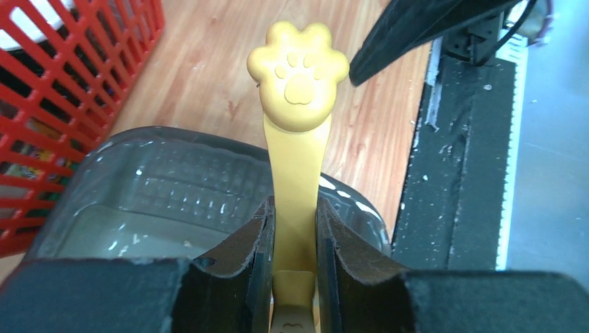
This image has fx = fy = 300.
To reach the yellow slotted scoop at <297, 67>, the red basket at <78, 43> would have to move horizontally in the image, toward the right.
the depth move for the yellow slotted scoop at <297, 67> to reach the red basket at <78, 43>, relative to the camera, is farther
